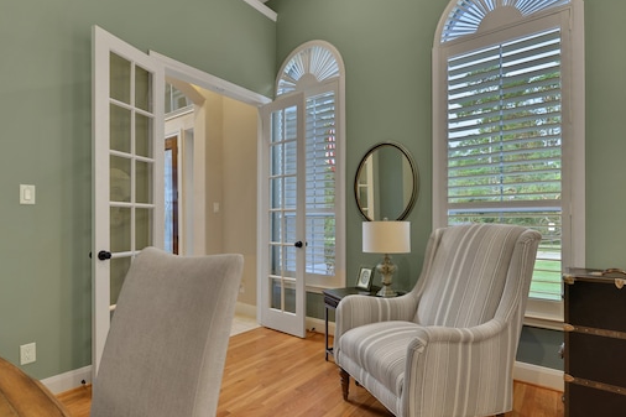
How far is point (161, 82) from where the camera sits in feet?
8.83

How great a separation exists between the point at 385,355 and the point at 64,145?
2242 mm

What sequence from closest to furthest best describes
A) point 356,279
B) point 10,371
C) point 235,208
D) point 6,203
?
point 10,371, point 6,203, point 356,279, point 235,208

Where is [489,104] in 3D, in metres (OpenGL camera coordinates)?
(1.19, 0.70, -2.47)

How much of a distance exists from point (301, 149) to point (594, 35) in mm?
2150

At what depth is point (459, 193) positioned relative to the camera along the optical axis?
2583 mm

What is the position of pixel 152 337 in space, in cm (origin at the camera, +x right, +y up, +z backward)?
(-35, -28, -78)

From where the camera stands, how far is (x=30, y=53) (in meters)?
2.15

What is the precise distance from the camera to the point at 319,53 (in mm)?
3486

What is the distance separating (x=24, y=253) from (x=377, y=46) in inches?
114

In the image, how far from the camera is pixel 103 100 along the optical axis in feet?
7.20

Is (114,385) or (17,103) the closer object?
(114,385)

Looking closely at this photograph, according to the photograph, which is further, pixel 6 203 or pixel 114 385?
pixel 6 203

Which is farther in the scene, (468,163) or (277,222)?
(277,222)

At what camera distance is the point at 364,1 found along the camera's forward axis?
319 cm

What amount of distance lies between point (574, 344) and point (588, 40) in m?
1.74

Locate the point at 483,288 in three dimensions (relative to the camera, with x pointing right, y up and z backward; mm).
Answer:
(884, -421, -1857)

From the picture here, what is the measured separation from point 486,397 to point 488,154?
5.08ft

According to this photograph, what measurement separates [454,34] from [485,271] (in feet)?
5.84

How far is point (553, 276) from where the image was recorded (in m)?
2.21

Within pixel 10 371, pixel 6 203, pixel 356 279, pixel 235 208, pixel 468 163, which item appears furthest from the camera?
pixel 235 208

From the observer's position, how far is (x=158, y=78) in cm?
267

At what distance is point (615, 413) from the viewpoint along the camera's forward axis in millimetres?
1620
